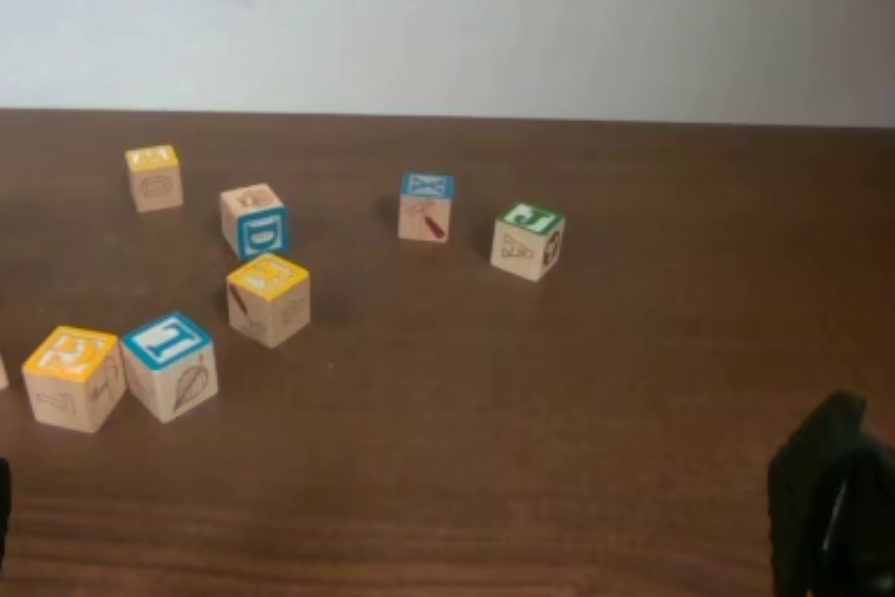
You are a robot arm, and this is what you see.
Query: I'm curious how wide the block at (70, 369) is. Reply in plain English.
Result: To grasp the block at (70, 369), the gripper must open about 4.1cm.
